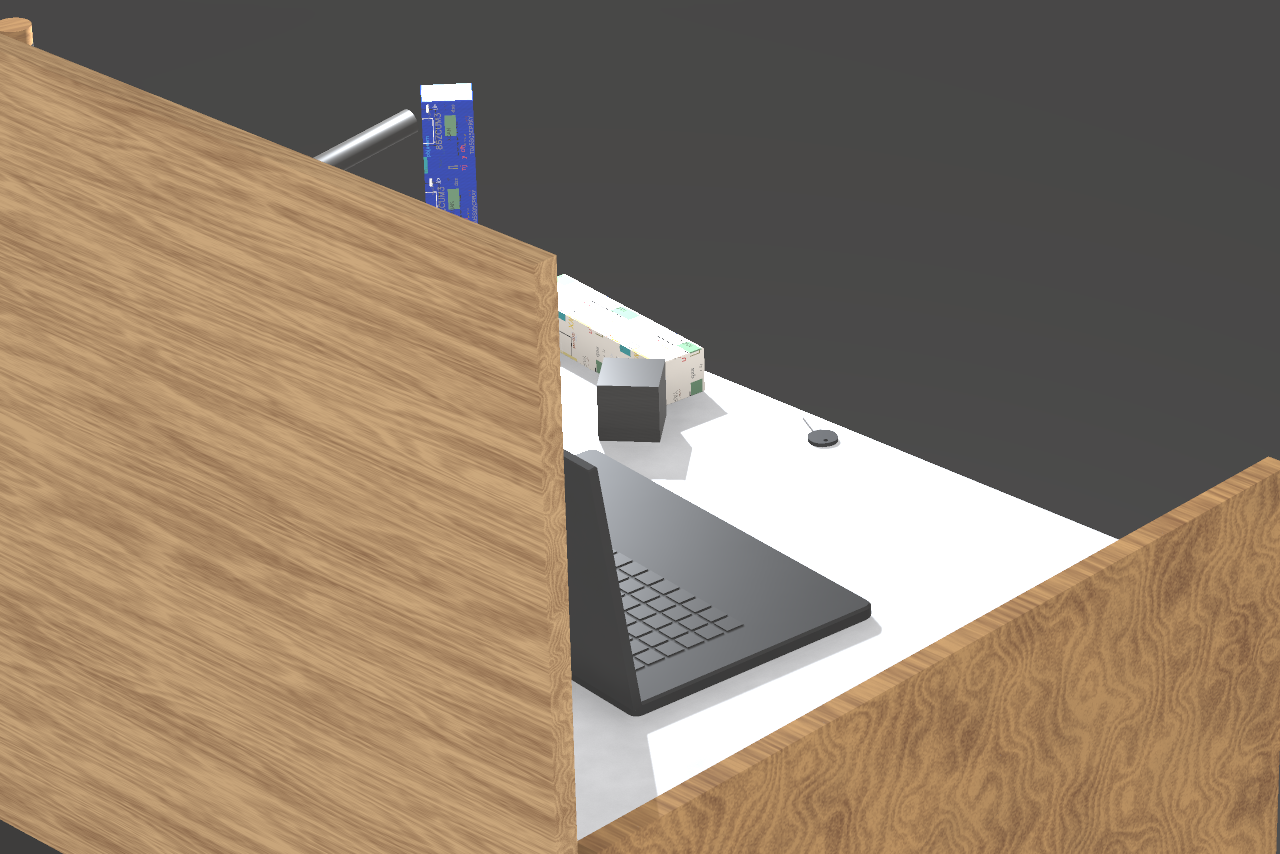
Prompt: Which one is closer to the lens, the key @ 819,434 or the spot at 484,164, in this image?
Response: The key @ 819,434

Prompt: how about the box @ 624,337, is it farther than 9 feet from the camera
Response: Yes

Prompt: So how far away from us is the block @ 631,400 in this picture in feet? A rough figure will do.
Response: 14 feet

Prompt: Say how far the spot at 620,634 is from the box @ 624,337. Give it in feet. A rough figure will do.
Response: 2 feet

